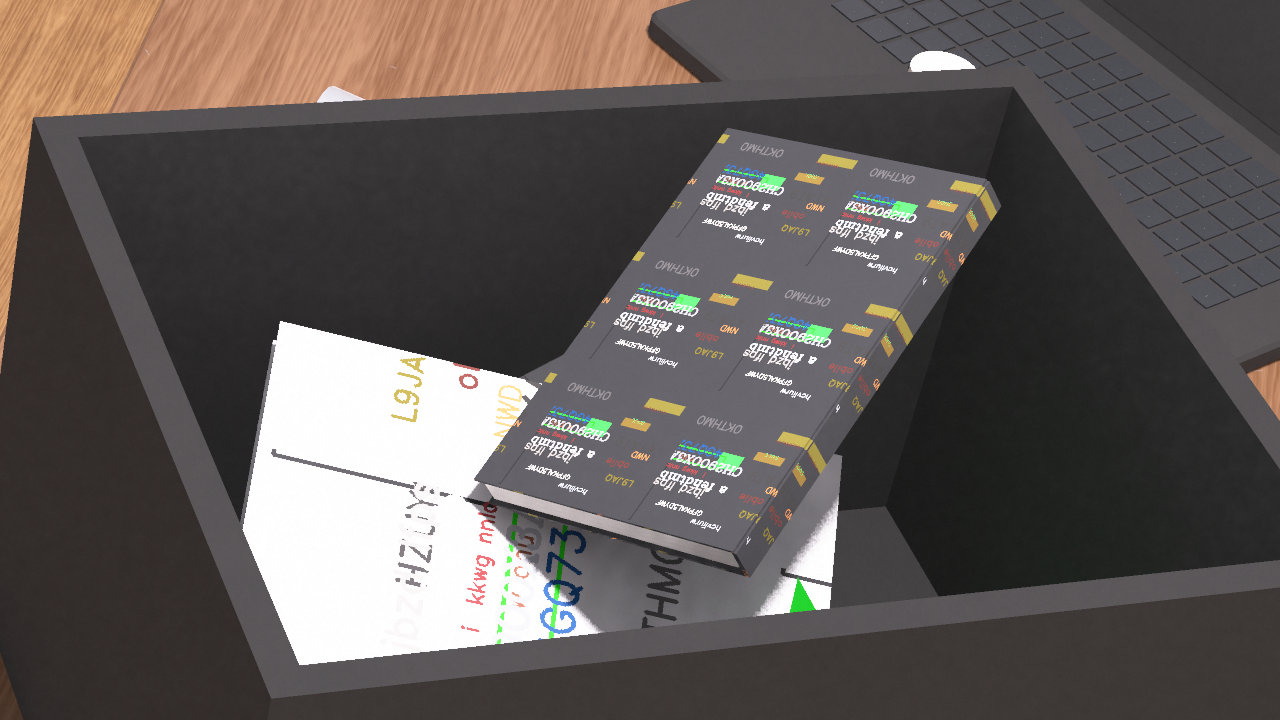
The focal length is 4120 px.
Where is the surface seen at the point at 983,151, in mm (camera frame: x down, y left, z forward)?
(-82, -135, 1619)

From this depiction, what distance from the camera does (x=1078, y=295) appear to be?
5.140 ft

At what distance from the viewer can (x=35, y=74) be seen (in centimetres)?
299.1

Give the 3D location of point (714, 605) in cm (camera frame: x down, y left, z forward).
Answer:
(8.8, -2.7, 147.8)

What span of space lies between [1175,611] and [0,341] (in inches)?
22.15

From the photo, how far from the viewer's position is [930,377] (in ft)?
5.532

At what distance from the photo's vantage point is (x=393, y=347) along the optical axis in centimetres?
157.6

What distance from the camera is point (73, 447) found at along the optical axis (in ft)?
4.737

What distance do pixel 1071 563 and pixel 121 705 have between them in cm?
38.8

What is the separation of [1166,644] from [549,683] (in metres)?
0.227

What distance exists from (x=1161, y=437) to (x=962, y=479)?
0.163 m

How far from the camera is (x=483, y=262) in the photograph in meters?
1.564

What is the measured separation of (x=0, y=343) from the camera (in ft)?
5.609

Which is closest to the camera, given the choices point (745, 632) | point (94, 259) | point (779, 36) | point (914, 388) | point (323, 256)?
point (745, 632)

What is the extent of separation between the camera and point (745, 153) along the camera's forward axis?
1.526 meters

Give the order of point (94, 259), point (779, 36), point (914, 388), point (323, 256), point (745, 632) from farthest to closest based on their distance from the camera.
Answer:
point (779, 36) > point (914, 388) > point (323, 256) > point (94, 259) > point (745, 632)

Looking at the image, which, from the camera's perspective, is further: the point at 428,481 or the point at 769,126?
the point at 769,126

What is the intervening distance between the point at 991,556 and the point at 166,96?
46.3 centimetres

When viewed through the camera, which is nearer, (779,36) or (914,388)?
(914,388)

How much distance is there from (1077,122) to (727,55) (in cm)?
17.1

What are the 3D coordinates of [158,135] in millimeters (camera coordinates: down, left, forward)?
(-80, 172, 1470)

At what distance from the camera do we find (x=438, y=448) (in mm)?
1481
